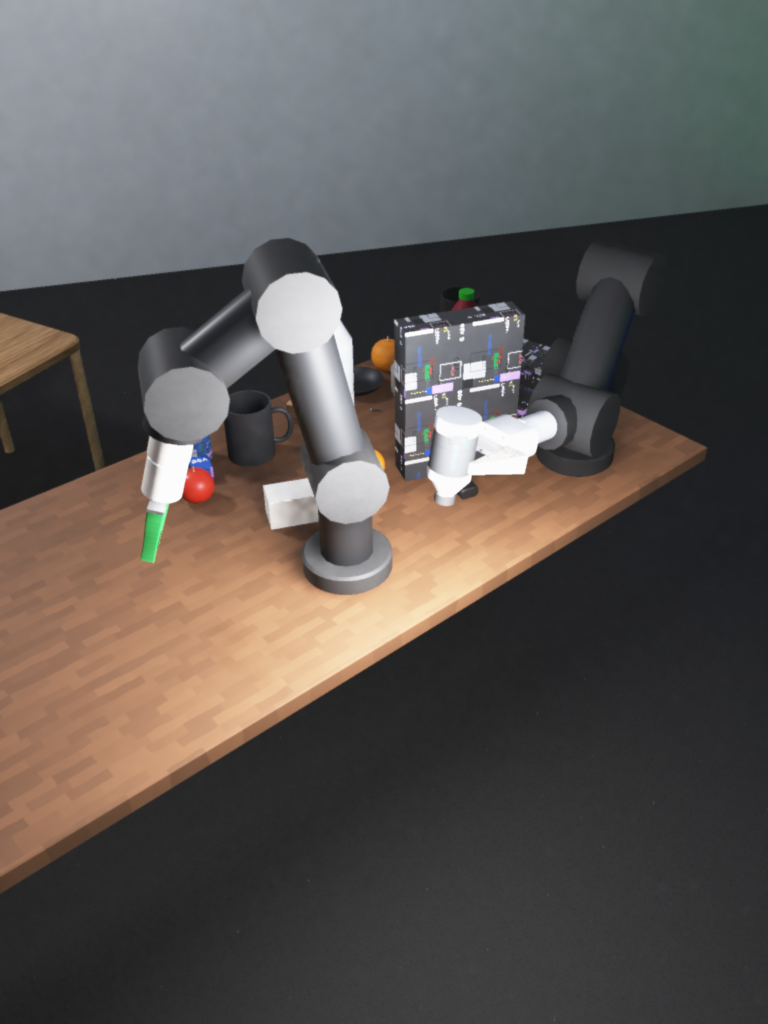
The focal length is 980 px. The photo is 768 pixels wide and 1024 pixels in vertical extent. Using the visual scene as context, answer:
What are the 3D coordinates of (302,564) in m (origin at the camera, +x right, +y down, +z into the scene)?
(-0.125, 0.081, 1.502)

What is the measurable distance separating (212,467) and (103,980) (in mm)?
879

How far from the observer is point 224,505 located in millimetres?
1651

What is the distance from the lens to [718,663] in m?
2.199

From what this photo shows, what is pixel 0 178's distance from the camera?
364.0 cm

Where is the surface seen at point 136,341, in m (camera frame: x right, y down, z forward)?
(-0.890, -0.613, 3.513)

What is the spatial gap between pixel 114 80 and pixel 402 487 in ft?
8.565

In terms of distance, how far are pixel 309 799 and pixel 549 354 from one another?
38.27 inches

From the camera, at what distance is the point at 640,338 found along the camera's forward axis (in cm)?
348.2

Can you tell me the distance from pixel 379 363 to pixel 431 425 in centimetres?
38.5

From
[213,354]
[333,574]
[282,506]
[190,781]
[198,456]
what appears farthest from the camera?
[190,781]

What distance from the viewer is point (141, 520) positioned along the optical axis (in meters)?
1.620

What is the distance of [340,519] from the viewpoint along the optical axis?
4.546 feet

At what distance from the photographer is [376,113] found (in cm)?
385.9

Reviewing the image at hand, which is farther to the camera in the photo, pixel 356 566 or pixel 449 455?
pixel 356 566

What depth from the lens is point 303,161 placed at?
3.893m

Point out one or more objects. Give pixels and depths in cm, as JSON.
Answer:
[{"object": "box", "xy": [290, 504], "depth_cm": 157.5}, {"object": "bottle", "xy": [452, 451], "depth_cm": 131.7}]
